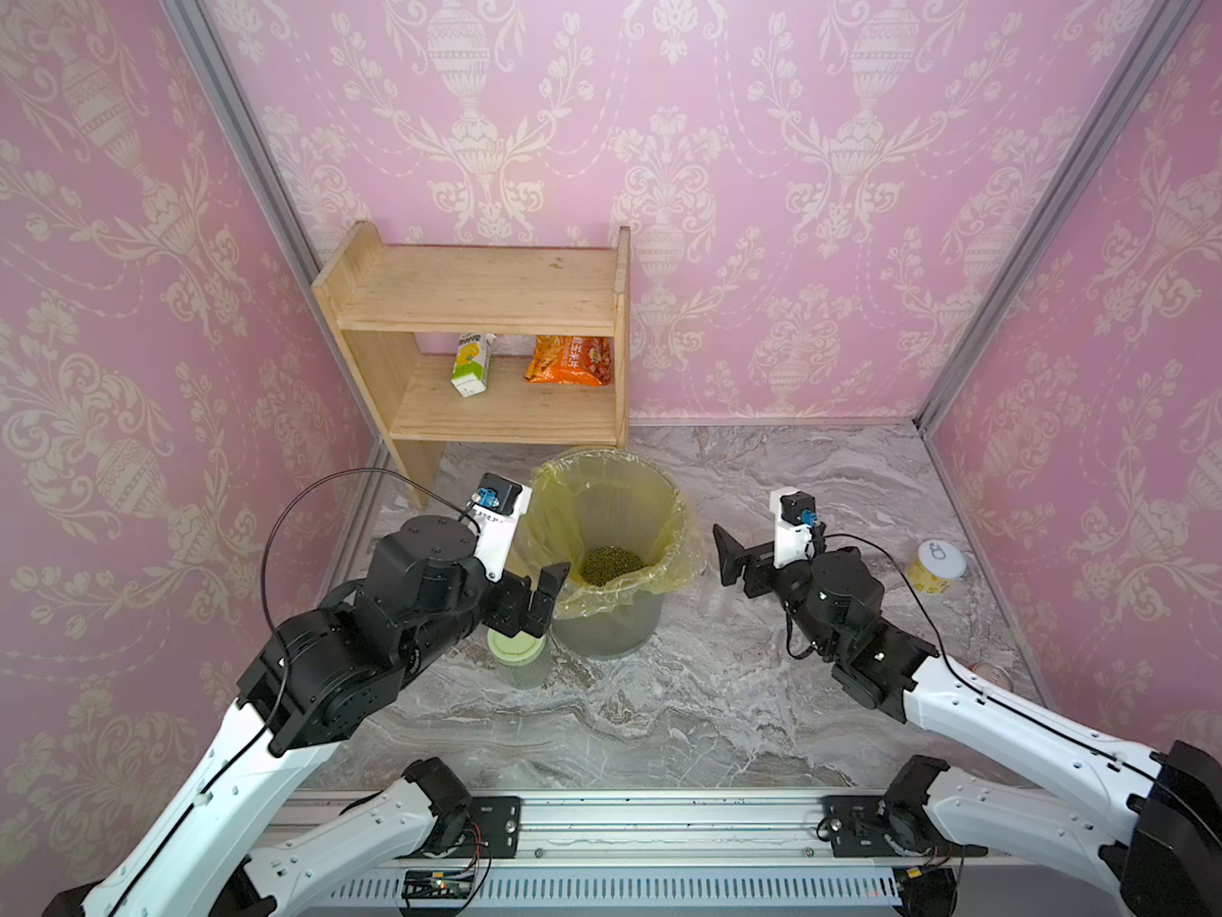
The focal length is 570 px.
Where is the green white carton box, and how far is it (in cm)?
(470, 375), 94.2 cm
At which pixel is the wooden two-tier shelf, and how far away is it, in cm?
(408, 396), 97.9 cm
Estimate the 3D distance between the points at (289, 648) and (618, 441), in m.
0.595
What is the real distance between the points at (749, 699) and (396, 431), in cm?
70.1
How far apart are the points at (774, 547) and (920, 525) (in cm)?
54.9
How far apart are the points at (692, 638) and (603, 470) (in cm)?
31.9
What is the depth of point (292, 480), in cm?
95.4
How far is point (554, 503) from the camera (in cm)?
83.3
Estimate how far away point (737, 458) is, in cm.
117.0
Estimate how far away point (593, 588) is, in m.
0.680
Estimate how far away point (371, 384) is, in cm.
85.0
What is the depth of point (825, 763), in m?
0.807
